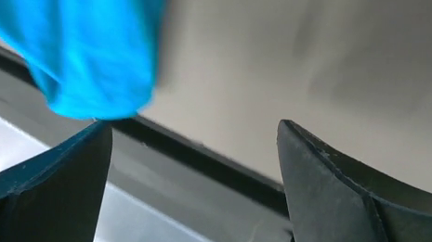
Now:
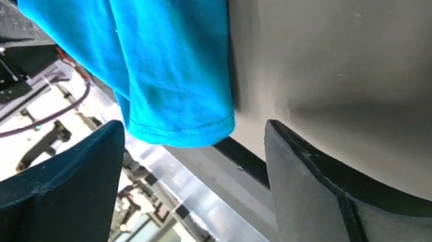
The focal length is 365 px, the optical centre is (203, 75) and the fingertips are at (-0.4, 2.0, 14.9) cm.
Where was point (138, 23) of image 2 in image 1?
[94, 2]
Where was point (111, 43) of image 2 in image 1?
[47, 24]
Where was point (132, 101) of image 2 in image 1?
[67, 76]
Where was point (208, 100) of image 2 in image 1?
[143, 71]
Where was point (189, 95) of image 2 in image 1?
[130, 64]
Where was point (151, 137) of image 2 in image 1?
[81, 109]
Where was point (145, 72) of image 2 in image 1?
[89, 45]
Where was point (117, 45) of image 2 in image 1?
[54, 26]
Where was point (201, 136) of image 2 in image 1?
[130, 107]
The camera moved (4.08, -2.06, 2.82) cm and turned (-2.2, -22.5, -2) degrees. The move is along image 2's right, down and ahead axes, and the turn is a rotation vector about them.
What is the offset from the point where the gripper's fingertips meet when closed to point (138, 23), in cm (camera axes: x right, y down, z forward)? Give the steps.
Same point in image 1: (94, 2)
Lens distortion: small
Corrected for the turn = (94, 2) rotated by (2.2, 22.5, 2) degrees = (243, -11)
Disparity in x = 243 - 138 = 105 px
Pixels from centre = 243 - 203 = 40 px
Depth = (focal length × move right - pixels from centre × move ahead) / disparity = (365 × 4.08 - 40 × 2.82) / 105 = (1489.2 - 112.8) / 105 = 1376.4 / 105 = 13.1 cm
Right of the camera = (x - centre x) × depth / focal length = (138 - 203) × 13.1 / 365 = -2.3 cm
Down from the camera = (y - centre y) × depth / focal length = (23 - 75) × 13.1 / 365 = -1.9 cm
From the fingertips = (right, down, depth) - fingertips = (-2.3, -1.9, 13.1) - (-0.4, 2.0, 14.9) = (-1.9, -3.9, -1.8) cm
If I closed now, would that point be between the fingertips? no
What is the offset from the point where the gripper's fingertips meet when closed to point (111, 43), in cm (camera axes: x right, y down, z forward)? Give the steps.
Same point in image 1: (47, 24)
Lens distortion: small
Corrected for the turn = (47, 24) rotated by (2.2, 22.5, 2) degrees = (200, 12)
Disparity in x = 200 - 111 = 89 px
Pixels from centre = 200 - 203 = -3 px
Depth = (focal length × move right - pixels from centre × move ahead) / disparity = (365 × 4.08 - (-3) × 2.82) / 89 = (1489.2 - (-8.46)) / 89 = 1497.66 / 89 = 16.8 cm
Right of the camera = (x - centre x) × depth / focal length = (111 - 203) × 16.8 / 365 = -4.2 cm
Down from the camera = (y - centre y) × depth / focal length = (43 - 75) × 16.8 / 365 = -1.5 cm
From the fingertips = (right, down, depth) - fingertips = (-4.2, -1.5, 16.8) - (-0.4, 2.0, 14.9) = (-3.8, -3.5, 1.9) cm
If I closed now, would that point be between the fingertips? no
